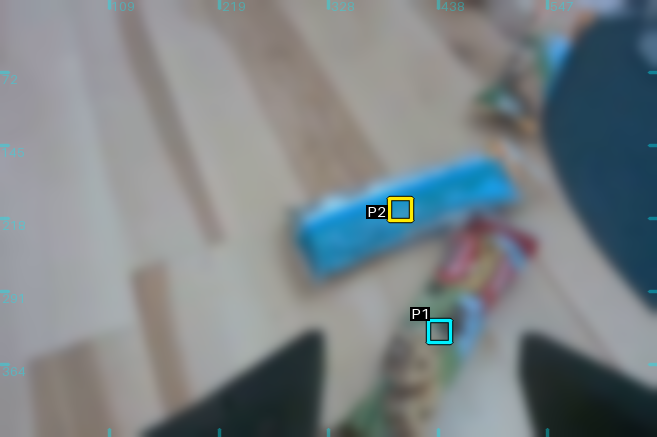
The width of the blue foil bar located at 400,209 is 3.1 centimeters.
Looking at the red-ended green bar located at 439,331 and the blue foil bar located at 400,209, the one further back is the blue foil bar.
